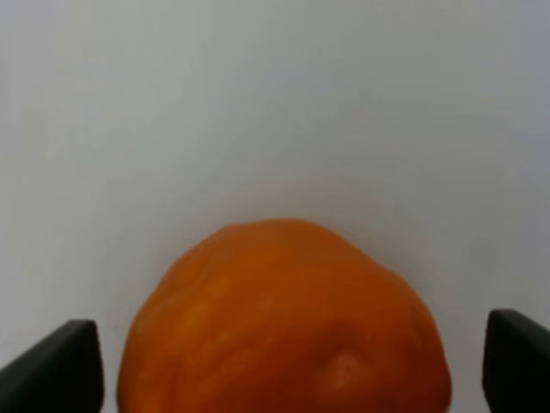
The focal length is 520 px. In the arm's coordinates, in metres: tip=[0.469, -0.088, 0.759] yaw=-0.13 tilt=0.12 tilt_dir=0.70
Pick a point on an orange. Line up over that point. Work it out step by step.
Orange: pixel (284, 319)
Going straight down, the gripper lands at: (294, 343)
Offset right in the image ≈ -0.005 m
Offset up in the image ≈ 0.018 m
Image right, in the arm's axes = (cos(yaw), sin(yaw)) = (cos(-0.13), sin(-0.13)) = (0.992, -0.130)
Image up, in the arm's axes = (-sin(yaw), cos(yaw)) = (0.130, 0.992)
Move = offset right × image right + offset up × image up = -0.005 × (0.992, -0.130) + 0.018 × (0.130, 0.992) = (-0.003, 0.019) m
Target = tip + move = (0.469, -0.088) + (-0.003, 0.019) = (0.466, -0.069) m
Distance to move = √((-0.003)² + 0.019²) = 0.019 m
Lined up before moving (within 0.02 m)? 0.019 < 0.02, so yes
